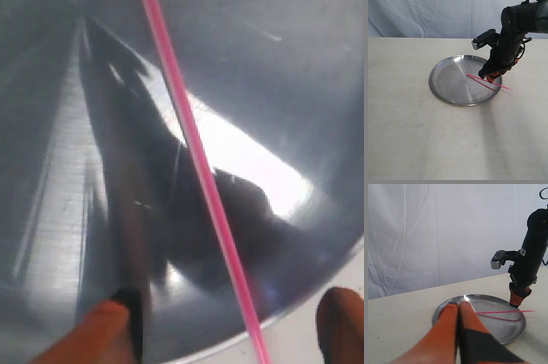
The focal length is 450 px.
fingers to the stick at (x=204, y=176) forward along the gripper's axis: 0.061 metres
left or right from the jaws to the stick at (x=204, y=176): left
